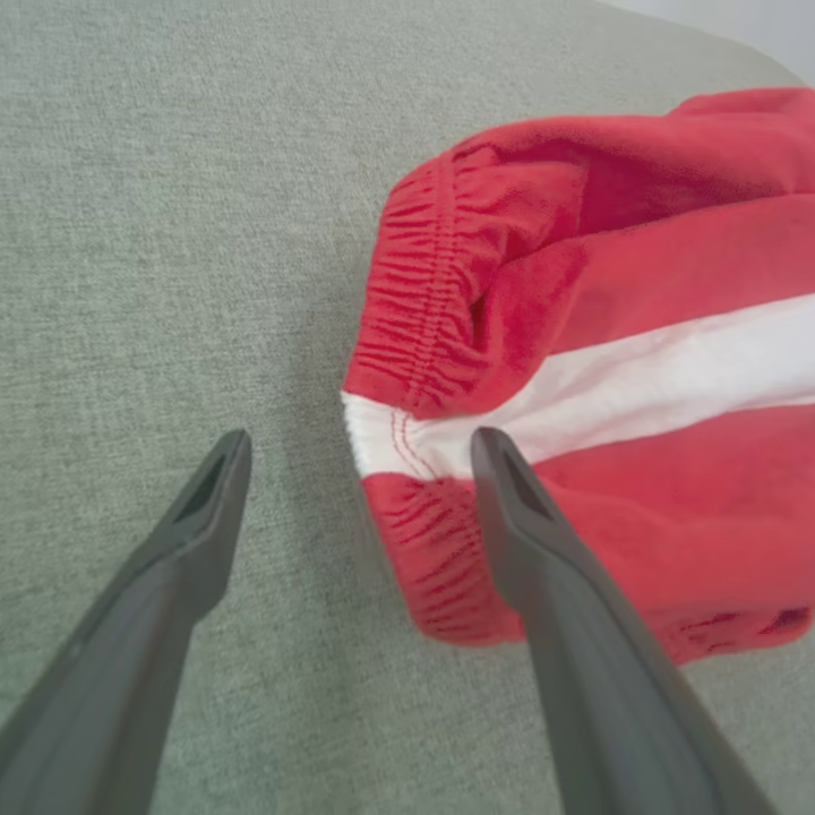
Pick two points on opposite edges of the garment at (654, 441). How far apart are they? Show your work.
Actual span: about 12.8 cm
Endpoints: (608, 117), (686, 663)
Apparent span = sqrt((686 - 608)^2 + (663 - 117)^2) = 552 px
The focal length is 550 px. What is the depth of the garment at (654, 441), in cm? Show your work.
Depth = focal length * actual span / apparent span = 550 * 12.8 / 552 = 12.8 cm
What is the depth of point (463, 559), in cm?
10.6
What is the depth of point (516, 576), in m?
0.083
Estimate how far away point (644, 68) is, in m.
0.320
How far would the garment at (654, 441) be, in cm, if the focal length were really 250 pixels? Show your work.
Depth = focal length * actual span / apparent span = 250 * 12.8 / 552 = 5.8 cm
